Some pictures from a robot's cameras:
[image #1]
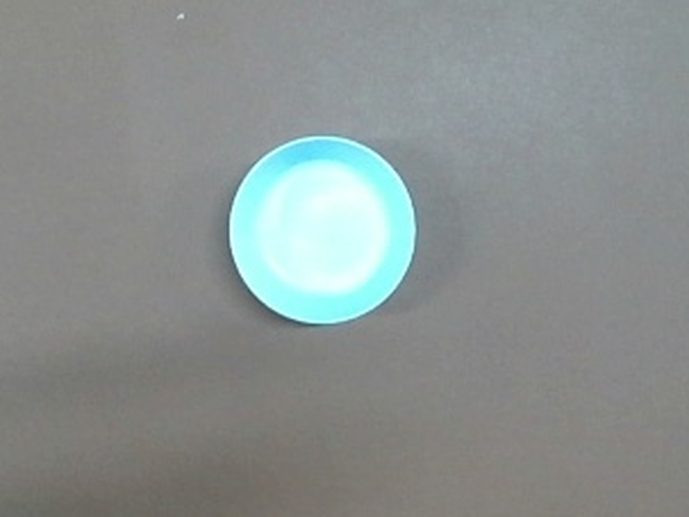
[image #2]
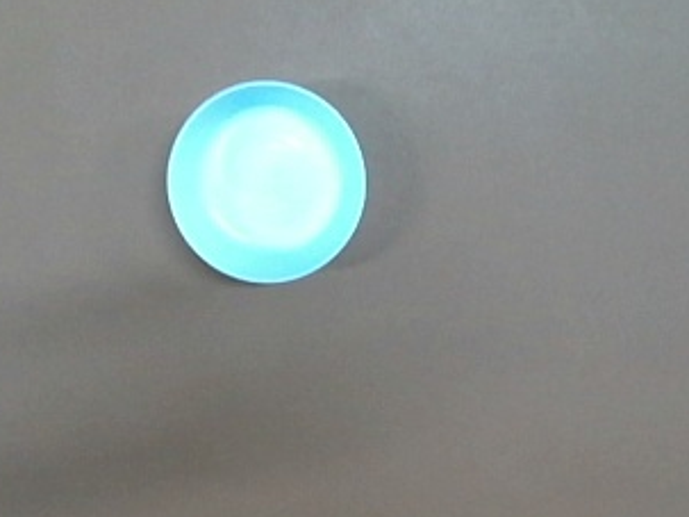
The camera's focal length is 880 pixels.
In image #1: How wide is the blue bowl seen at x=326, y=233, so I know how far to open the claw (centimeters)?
12.6cm wide.

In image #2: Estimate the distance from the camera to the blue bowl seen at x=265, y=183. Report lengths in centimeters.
About 57.0cm from the camera.

